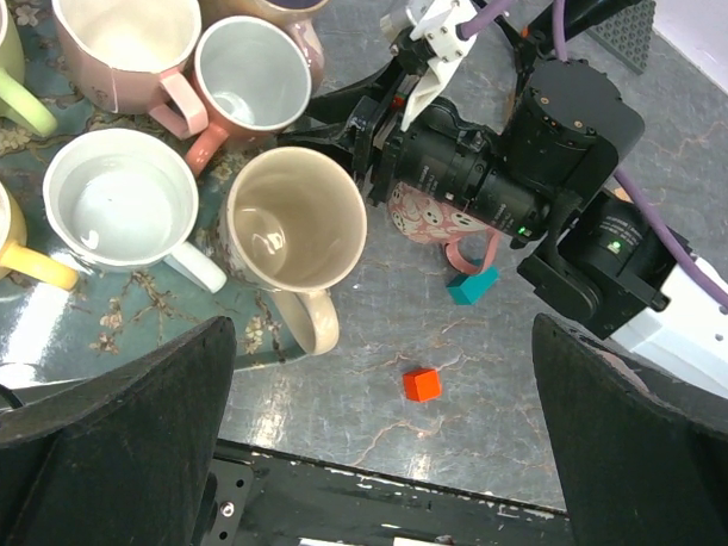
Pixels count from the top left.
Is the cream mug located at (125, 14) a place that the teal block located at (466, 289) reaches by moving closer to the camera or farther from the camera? closer
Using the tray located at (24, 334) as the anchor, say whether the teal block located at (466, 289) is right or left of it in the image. right
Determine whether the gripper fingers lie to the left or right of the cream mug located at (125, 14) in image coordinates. right
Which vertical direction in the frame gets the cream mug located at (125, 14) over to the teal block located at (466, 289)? down
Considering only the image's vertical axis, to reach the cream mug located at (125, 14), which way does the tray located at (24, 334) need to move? up
